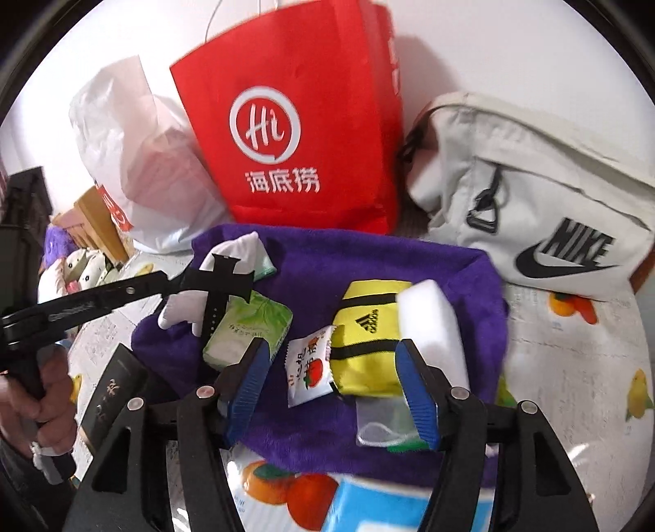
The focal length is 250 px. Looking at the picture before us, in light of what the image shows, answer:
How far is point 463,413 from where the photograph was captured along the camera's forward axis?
0.202ft

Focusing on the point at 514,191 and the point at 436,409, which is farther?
the point at 514,191

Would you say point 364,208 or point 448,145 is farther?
point 364,208

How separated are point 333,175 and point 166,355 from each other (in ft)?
0.841

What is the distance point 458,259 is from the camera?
22.2 centimetres

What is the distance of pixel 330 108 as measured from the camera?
17.9cm

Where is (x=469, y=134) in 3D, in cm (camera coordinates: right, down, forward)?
(12.0, -12.7, 17.1)

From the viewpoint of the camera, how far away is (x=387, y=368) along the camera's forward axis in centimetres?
15.6

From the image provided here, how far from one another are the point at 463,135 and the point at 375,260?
156 millimetres

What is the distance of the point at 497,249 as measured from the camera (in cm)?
20.4

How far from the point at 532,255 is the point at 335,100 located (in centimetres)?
22.7

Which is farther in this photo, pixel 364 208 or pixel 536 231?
pixel 364 208

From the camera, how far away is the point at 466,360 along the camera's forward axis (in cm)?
16.4

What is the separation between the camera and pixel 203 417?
0.060m

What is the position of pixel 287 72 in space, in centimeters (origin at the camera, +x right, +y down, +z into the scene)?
(-3.8, -17.6, 16.0)

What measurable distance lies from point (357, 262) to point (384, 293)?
7.1 cm

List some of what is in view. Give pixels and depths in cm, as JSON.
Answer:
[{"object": "snack packet", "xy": [309, 368], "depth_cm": 18.1}, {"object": "green tissue pack", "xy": [250, 327], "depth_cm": 20.3}, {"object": "strap", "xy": [213, 315], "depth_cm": 22.1}, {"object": "red paper bag", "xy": [303, 123], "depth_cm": 19.7}, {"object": "white sponge", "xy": [434, 323], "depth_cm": 13.9}, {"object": "white Nike bag", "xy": [532, 197], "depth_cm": 15.9}]

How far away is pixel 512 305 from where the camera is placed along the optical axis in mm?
214
